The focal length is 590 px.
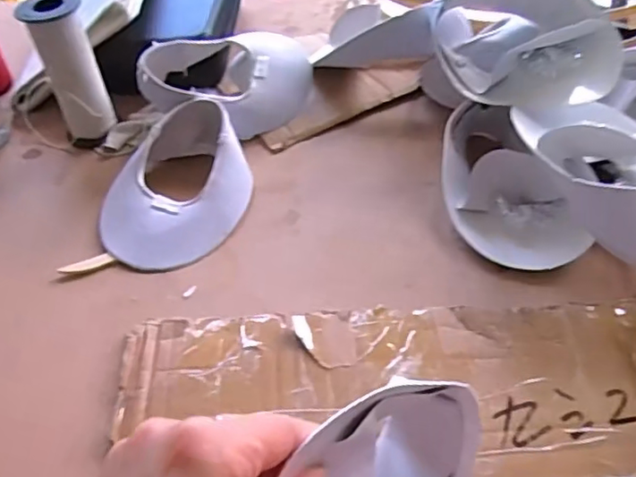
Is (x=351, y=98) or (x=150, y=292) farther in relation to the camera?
(x=351, y=98)

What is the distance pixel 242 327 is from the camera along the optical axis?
42.9 cm

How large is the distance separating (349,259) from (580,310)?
0.172 m

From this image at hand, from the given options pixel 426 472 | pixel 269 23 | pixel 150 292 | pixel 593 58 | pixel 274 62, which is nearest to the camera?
pixel 426 472

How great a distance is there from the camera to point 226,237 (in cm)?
49.6

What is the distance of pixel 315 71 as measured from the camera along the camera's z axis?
0.628 meters

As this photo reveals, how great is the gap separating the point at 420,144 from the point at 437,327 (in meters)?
0.215

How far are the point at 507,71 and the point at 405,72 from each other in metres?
0.148

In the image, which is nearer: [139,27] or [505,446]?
[505,446]

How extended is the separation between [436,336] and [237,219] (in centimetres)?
19.5

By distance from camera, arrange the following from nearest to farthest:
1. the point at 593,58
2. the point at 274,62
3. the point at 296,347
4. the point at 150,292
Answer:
the point at 296,347 < the point at 150,292 < the point at 593,58 < the point at 274,62

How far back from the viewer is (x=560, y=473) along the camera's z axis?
1.170 ft

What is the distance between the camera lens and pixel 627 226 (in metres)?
0.418

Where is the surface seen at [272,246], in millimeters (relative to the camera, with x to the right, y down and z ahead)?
(-39, 7, 490)

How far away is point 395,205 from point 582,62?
0.658ft

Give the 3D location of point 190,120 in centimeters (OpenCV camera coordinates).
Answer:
(-12.1, -11.2, 54.9)

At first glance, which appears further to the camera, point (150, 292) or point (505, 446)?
point (150, 292)

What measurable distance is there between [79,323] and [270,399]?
0.175 m

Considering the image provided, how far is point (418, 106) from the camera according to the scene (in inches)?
24.33

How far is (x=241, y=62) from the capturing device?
0.618 metres

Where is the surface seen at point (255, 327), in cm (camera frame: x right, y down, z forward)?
(-4.6, 6.5, 42.9)

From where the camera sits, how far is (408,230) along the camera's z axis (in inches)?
19.72

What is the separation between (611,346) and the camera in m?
0.410
